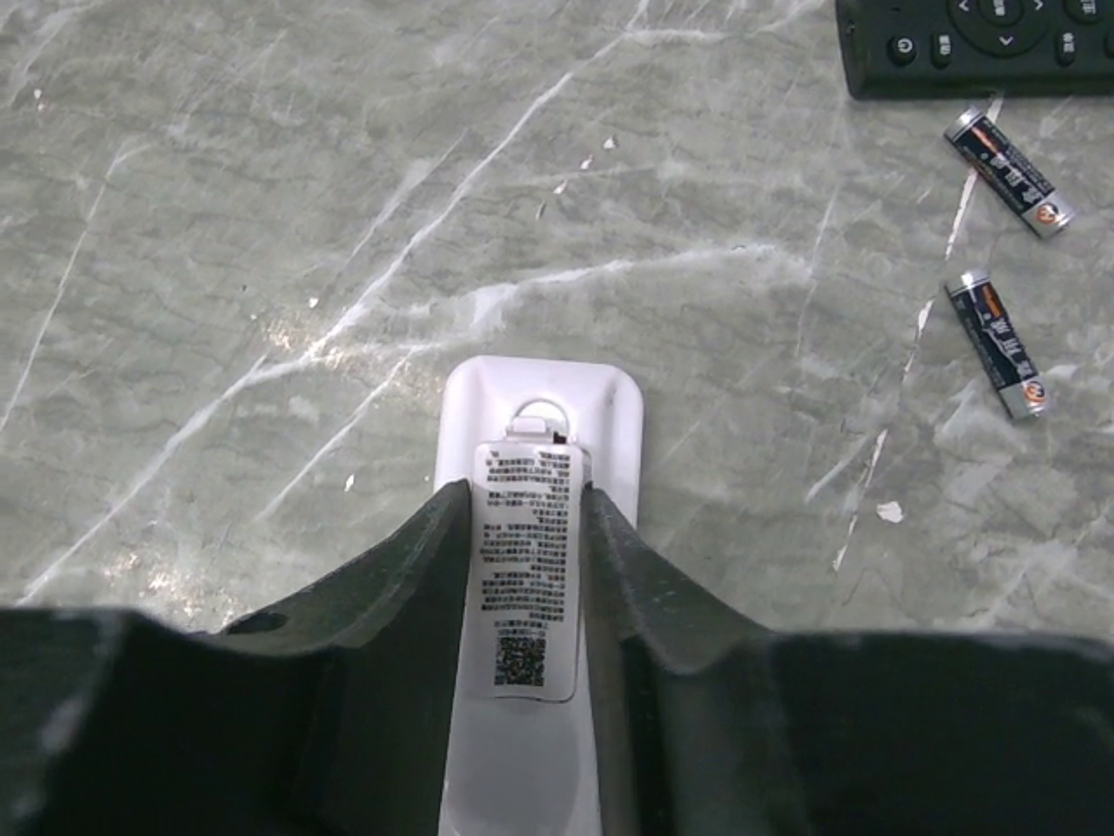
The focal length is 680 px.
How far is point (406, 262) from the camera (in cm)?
18.7
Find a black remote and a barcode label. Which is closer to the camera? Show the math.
Black remote: pixel (907, 47), depth ≈ 18.7 cm
Barcode label: pixel (524, 579), depth ≈ 14.9 cm
Comparison: 14.9 < 18.7
Closer to the camera: barcode label
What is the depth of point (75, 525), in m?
0.17
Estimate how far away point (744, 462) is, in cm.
18.1
